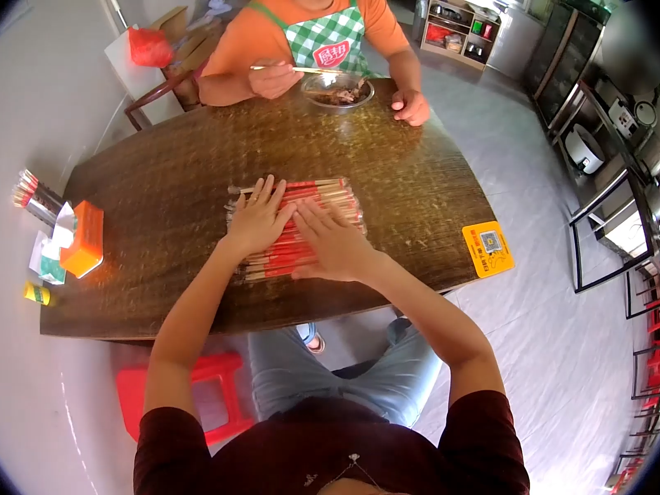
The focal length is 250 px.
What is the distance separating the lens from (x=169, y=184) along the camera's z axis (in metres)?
0.457

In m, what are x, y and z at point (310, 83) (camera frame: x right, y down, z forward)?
(-0.045, -0.395, 0.516)

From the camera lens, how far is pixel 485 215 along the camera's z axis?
431 millimetres

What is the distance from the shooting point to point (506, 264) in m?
0.394

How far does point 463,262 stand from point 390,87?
507 mm

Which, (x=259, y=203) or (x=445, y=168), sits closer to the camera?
(x=259, y=203)

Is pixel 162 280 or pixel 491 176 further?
pixel 491 176

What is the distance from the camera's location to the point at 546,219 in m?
1.172

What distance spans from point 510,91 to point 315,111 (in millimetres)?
2697

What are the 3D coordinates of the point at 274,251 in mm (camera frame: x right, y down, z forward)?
(-87, 6, 395)

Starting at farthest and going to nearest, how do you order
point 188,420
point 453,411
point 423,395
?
1. point 423,395
2. point 453,411
3. point 188,420

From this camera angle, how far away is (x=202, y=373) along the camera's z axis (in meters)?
0.796

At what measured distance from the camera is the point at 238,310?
367 mm

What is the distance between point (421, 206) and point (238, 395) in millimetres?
885

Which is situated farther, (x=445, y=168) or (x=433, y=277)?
(x=445, y=168)

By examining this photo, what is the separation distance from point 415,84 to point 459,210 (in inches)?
13.94

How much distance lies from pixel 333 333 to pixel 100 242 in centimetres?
94.2

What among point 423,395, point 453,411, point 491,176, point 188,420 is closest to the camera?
point 188,420

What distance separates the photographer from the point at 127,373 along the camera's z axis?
1.796ft

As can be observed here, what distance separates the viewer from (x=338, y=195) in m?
0.431

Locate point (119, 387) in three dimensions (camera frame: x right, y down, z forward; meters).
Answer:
(-0.678, 0.462, 0.509)

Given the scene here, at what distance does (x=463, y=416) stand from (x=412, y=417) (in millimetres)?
342

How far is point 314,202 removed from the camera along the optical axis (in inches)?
16.17
